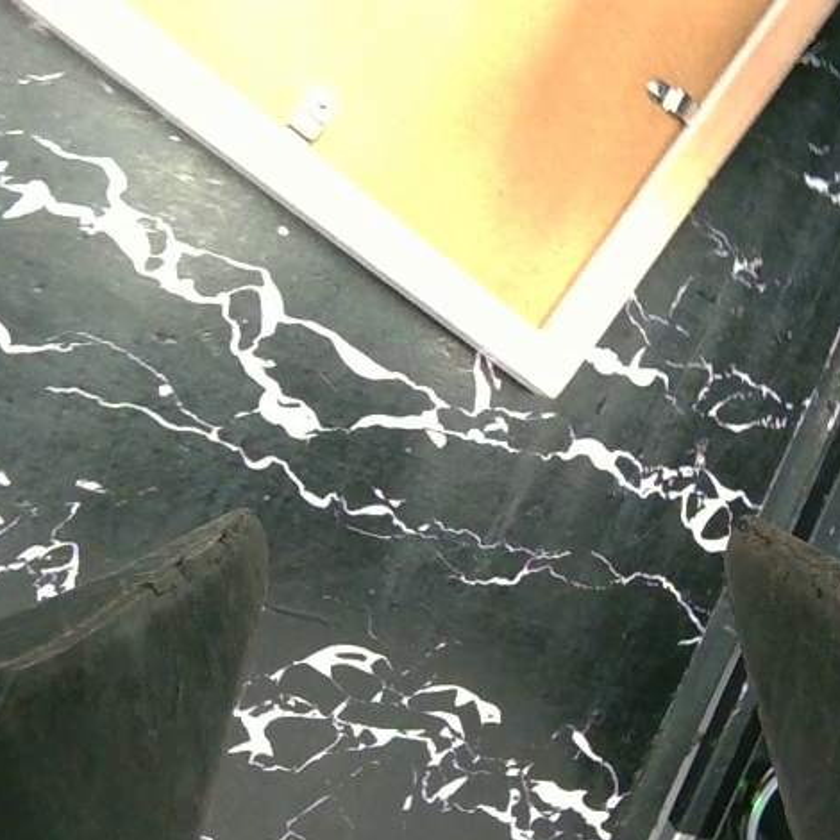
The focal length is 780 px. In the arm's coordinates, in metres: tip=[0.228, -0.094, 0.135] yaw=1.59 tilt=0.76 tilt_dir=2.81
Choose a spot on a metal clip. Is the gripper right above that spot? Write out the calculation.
Metal clip: at (669, 97)
Going straight down, the gripper lands at: (391, 430)
Offset right in the image ≈ 0.093 m
Offset up in the image ≈ 0.109 m
Image right, in the arm's axes = (cos(yaw), sin(yaw)) = (cos(1.59), sin(1.59)) = (-0.019, 1.000)
Image up, in the arm's axes = (-sin(yaw), cos(yaw)) = (-1.000, -0.019)
Move = offset right · image right + offset up · image up = 0.093 · (-0.019, 1.000) + 0.109 · (-1.000, -0.019) = (-0.111, 0.091) m
New position = tip + move = (0.228, -0.094) + (-0.111, 0.091) = (0.117, -0.003) m
Distance to move = √((-0.111)² + 0.091²) = 0.144 m
Lined up (within 0.02 m)? 0.144 ≥ 0.02, so no
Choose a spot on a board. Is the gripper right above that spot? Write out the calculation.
Board: at (454, 129)
Going straight down, the gripper lands at: (391, 430)
Offset right in the image ≈ 0.021 m
Offset up in the image ≈ 0.096 m
Image right, in the arm's axes = (cos(yaw), sin(yaw)) = (cos(1.59), sin(1.59)) = (-0.019, 1.000)
Image up, in the arm's axes = (-sin(yaw), cos(yaw)) = (-1.000, -0.019)
Move = offset right · image right + offset up · image up = 0.021 · (-0.019, 1.000) + 0.096 · (-1.000, -0.019) = (-0.096, 0.019) m
New position = tip + move = (0.228, -0.094) + (-0.096, 0.019) = (0.132, -0.075) m
Distance to move = √((-0.096)² + 0.019²) = 0.098 m
Lined up (within 0.02 m)? 0.098 ≥ 0.02, so no
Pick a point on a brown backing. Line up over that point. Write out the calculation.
Brown backing: at (501, 133)
Going straight down, the gripper lands at: (391, 430)
Offset right in the image ≈ 0.036 m
Offset up in the image ≈ 0.095 m
Image right, in the arm's axes = (cos(yaw), sin(yaw)) = (cos(1.59), sin(1.59)) = (-0.019, 1.000)
Image up, in the arm's axes = (-sin(yaw), cos(yaw)) = (-1.000, -0.019)
Move = offset right · image right + offset up · image up = 0.036 · (-0.019, 1.000) + 0.095 · (-1.000, -0.019) = (-0.096, 0.034) m
New position = tip + move = (0.228, -0.094) + (-0.096, 0.034) = (0.132, -0.060) m
Distance to move = √((-0.096)² + 0.034²) = 0.102 m
Lined up before moving (within 0.02 m)? 0.102 ≥ 0.02, so no
